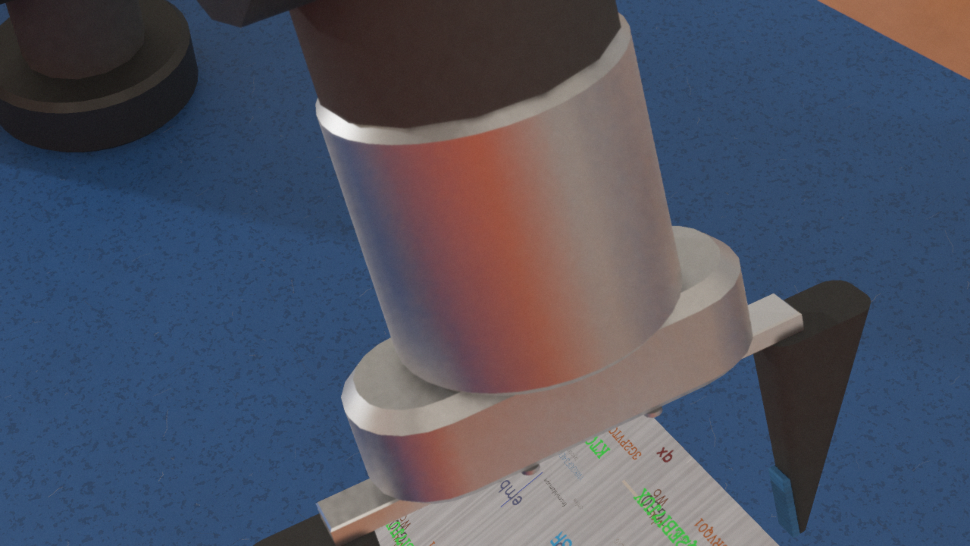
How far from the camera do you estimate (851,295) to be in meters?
0.400

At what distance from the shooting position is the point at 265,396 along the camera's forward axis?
698 millimetres

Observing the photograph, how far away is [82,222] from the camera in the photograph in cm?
78.7

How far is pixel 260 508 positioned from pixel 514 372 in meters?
0.348

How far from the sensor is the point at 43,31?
796 millimetres

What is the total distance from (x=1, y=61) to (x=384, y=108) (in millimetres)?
588

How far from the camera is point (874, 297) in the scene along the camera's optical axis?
727 mm

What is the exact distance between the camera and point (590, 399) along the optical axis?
355 mm

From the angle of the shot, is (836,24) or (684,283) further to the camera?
(836,24)

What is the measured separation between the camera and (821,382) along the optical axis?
399 mm

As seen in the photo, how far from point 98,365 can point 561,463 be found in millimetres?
341

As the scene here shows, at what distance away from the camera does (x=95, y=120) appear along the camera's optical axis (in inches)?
31.84

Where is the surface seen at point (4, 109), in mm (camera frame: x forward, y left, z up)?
(819, 263, 89)

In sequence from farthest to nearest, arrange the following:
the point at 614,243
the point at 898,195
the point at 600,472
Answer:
the point at 898,195 → the point at 600,472 → the point at 614,243

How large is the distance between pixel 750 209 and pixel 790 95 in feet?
0.321

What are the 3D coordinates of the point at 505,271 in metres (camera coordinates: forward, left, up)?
(0.318, -0.004, 0.000)

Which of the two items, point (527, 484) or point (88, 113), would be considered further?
point (88, 113)

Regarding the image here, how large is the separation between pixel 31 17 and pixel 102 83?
0.050 meters

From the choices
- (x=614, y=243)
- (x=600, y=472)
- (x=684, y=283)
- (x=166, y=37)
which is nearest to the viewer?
(x=614, y=243)

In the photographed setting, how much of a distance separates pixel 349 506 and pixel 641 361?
0.261 feet

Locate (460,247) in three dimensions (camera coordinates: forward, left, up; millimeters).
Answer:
(316, 5, 5)

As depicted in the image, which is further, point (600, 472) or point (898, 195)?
point (898, 195)

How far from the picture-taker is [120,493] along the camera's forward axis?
66.2cm
